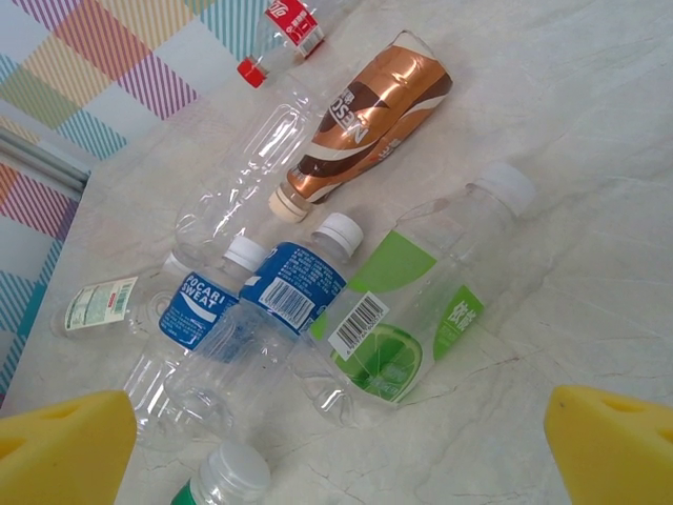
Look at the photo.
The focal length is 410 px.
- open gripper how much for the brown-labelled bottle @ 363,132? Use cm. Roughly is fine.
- 5 cm
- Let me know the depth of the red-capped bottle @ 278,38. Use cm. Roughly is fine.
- 43 cm
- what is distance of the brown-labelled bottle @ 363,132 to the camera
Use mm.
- 290 mm
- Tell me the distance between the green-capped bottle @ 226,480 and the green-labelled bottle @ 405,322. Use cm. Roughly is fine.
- 14 cm
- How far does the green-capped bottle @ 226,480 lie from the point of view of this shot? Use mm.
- 234 mm
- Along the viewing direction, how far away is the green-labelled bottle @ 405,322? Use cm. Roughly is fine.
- 20 cm
